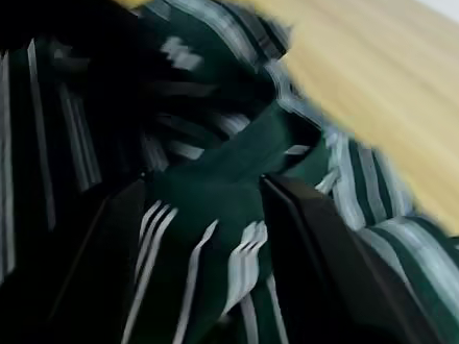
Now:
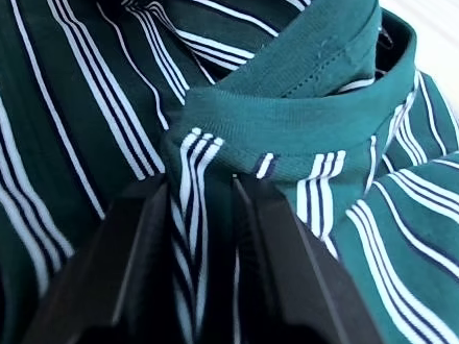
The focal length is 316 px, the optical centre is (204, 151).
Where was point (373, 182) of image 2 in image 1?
hidden
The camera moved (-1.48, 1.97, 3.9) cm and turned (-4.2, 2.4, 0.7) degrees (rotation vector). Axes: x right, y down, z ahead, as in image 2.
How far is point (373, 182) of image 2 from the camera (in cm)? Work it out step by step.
In image 1: hidden, so can't triangulate
Depth by eye ~ 12.0 cm
